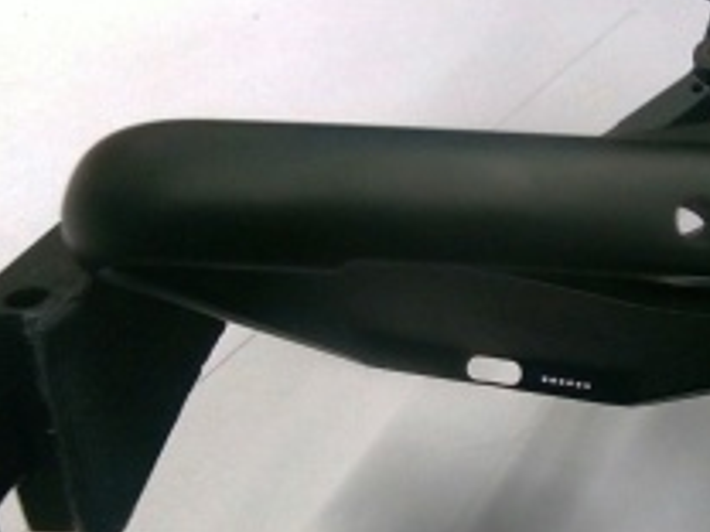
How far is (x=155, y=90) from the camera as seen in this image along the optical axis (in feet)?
1.057

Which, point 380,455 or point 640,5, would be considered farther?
point 640,5

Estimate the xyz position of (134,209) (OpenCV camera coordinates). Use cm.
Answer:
(-1.9, -0.5, 6.8)

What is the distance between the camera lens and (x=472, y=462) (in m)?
0.243

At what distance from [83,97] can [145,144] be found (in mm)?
266

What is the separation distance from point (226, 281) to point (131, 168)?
1.8cm

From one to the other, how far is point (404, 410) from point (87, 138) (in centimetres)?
16.2

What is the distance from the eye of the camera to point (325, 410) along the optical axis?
24.7 centimetres

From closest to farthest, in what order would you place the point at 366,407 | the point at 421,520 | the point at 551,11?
the point at 421,520 → the point at 366,407 → the point at 551,11

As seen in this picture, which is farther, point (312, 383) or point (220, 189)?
point (312, 383)

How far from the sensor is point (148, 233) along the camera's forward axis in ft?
0.225

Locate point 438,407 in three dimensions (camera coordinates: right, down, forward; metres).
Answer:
(0.029, 0.049, 0.254)

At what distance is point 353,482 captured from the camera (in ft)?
0.769

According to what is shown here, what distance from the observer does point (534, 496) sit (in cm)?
23.9

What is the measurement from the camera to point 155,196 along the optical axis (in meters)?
0.067

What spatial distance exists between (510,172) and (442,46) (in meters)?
0.330

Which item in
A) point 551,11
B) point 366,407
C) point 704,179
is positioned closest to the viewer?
point 704,179

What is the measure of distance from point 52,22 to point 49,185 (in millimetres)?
92

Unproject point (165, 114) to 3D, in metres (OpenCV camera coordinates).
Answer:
(-0.076, -0.062, 0.315)

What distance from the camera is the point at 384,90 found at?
0.345 m

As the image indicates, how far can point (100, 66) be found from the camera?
32.5cm

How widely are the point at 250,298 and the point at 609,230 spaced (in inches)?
1.59

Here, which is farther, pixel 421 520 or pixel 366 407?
pixel 366 407
